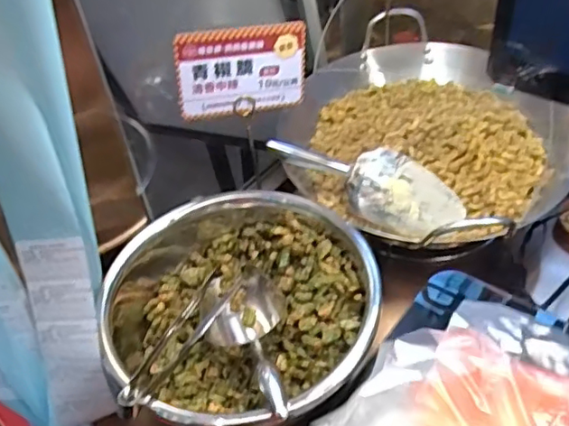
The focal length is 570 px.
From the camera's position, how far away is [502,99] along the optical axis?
753 millimetres

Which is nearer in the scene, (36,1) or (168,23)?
(36,1)

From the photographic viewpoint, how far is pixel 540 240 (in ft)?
2.382

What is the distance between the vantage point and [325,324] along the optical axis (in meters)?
0.593

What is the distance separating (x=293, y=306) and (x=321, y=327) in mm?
43

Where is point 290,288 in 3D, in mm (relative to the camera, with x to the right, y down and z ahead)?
(7, 85, 639)

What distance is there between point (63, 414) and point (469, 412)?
1.287ft

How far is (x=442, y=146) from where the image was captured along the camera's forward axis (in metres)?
0.695

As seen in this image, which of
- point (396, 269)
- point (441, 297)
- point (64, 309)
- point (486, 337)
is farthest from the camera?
point (396, 269)

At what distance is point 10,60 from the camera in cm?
41.0

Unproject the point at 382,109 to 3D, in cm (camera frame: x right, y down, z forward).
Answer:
(13.3, -14.1, 77.1)

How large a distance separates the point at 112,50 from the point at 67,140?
0.588 metres

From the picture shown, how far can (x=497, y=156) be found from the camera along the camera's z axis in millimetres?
691

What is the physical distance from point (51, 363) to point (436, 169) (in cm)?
48.0

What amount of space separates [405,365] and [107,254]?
33.4 centimetres

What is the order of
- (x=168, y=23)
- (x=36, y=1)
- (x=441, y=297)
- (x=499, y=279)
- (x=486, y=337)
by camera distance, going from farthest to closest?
1. (x=168, y=23)
2. (x=499, y=279)
3. (x=441, y=297)
4. (x=486, y=337)
5. (x=36, y=1)

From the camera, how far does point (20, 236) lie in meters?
0.497

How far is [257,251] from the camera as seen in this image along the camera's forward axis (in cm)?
67.6

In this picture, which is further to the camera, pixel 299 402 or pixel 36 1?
pixel 299 402

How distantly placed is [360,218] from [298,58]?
0.207m

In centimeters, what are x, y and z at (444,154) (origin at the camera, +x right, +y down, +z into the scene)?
(19.7, -7.1, 69.5)

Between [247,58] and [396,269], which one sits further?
[396,269]

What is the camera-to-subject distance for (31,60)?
1.357 feet
